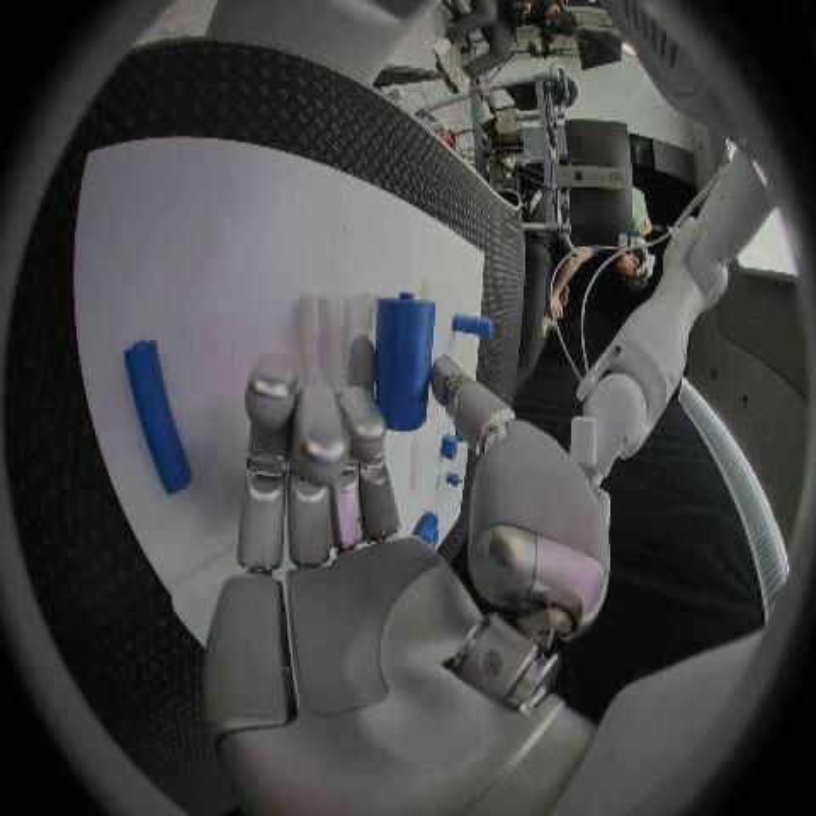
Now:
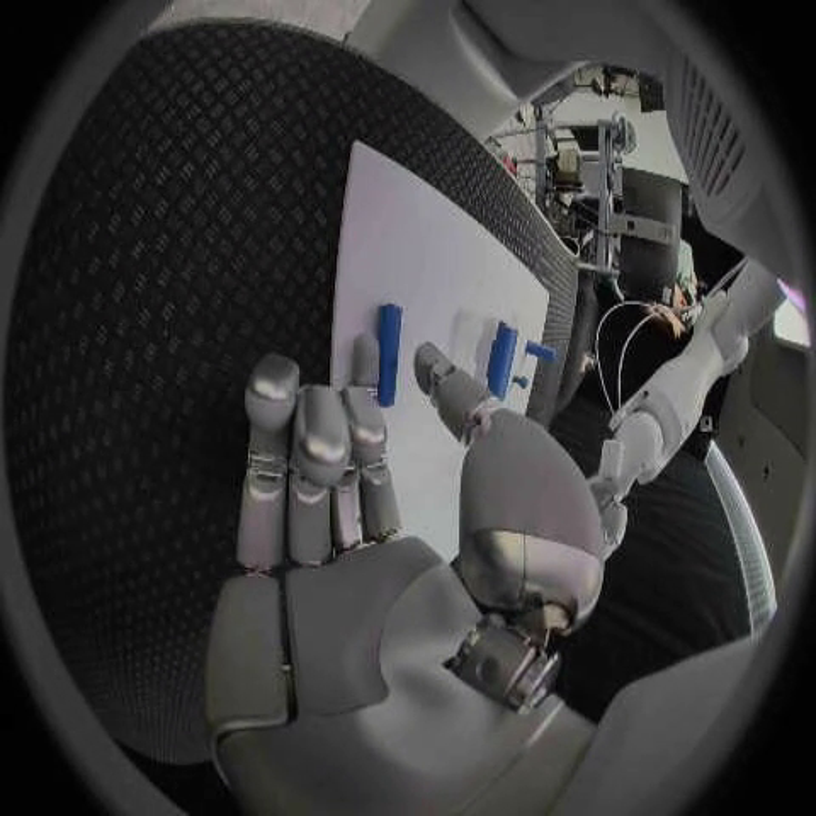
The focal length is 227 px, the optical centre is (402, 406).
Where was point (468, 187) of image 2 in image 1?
[302, 122]
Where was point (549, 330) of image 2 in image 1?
[494, 297]
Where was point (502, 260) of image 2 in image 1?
[388, 212]
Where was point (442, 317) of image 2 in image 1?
[269, 318]
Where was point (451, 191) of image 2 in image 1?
[265, 134]
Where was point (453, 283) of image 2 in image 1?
[281, 262]
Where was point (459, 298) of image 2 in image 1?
[301, 281]
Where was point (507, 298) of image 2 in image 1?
[408, 263]
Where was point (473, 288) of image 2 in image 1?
[329, 259]
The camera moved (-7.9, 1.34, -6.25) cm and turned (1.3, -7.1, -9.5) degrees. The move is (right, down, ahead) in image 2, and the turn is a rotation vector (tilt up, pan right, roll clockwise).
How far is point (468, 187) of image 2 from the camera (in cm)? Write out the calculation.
Match in image 1: (302, 122)
Lens distortion: too large to triangulate
Depth by eye ≈ 15.3 cm
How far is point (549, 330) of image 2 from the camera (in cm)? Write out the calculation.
Match in image 1: (494, 297)
Lens distortion: too large to triangulate
Depth by eye ≈ 39.7 cm
